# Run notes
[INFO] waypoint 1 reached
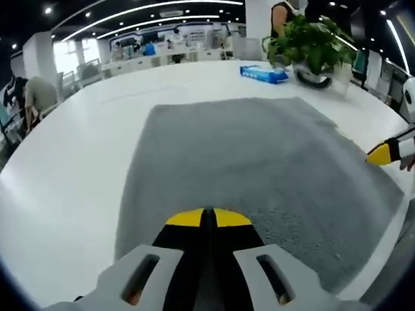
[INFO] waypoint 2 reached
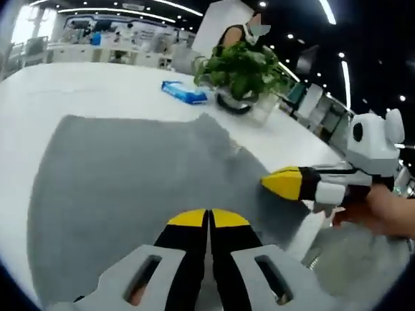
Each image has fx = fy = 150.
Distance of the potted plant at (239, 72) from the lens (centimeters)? 47.9 centimeters.
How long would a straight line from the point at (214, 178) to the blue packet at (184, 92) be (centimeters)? 37.5 centimeters.
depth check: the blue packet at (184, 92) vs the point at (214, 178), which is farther The blue packet at (184, 92).
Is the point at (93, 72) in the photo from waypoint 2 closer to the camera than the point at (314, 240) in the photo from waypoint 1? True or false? False.
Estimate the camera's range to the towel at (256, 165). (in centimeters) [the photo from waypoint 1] 16.4 centimeters.
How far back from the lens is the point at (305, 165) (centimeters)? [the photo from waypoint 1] 15.8 centimeters.
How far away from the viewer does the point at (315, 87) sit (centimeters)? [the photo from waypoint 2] 406.6 centimeters.
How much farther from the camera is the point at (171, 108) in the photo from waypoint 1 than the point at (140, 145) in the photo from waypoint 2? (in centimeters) 4.9 centimeters.
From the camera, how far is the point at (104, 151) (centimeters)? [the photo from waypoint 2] 19.6 centimeters.
